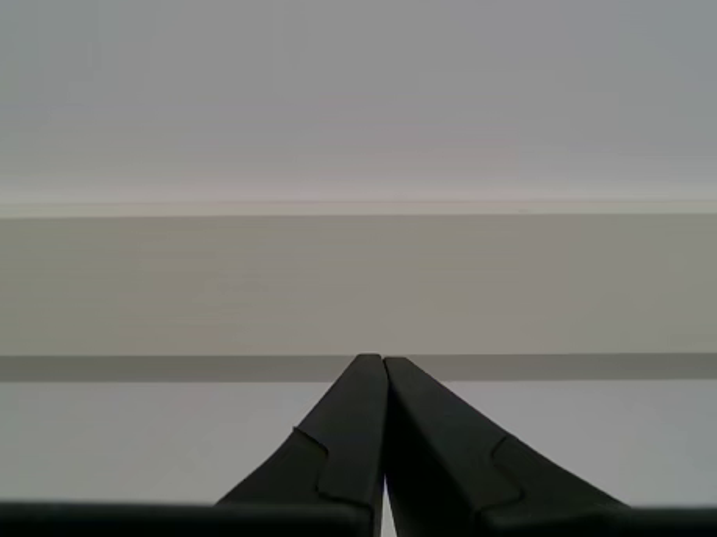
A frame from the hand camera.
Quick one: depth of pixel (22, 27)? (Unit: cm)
36.7 cm

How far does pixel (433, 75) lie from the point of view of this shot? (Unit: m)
0.383 m

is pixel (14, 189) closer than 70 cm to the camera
yes

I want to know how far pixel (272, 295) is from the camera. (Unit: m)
0.418 m

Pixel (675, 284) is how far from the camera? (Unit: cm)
41.7 cm

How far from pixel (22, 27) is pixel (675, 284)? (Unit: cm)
45.2 cm

